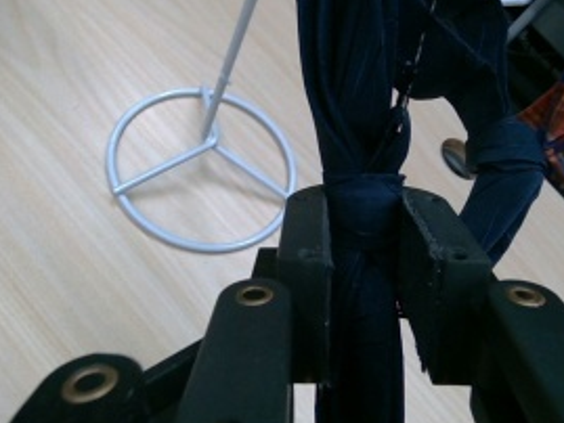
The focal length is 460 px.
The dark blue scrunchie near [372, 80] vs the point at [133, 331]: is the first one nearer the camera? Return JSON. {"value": true}
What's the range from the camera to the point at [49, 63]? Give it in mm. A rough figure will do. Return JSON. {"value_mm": 332}
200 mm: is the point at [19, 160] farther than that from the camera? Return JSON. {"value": true}
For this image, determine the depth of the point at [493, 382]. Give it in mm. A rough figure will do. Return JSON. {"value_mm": 69}
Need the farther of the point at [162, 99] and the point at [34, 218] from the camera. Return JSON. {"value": "point at [162, 99]"}
